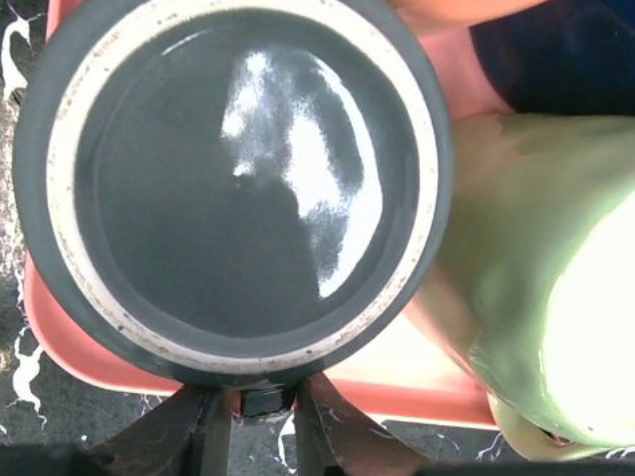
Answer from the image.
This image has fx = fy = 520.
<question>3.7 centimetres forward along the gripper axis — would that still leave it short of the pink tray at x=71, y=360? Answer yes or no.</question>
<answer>No.</answer>
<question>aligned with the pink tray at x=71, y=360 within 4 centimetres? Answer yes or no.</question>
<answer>No.</answer>
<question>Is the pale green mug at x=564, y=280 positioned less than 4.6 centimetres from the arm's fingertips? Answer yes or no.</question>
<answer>No.</answer>
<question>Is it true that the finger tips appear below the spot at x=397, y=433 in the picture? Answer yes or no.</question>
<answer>No.</answer>
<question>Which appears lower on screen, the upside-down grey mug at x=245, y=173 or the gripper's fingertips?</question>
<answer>The gripper's fingertips.</answer>
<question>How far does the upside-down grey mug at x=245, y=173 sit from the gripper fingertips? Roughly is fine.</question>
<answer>Around 0.07 metres.</answer>
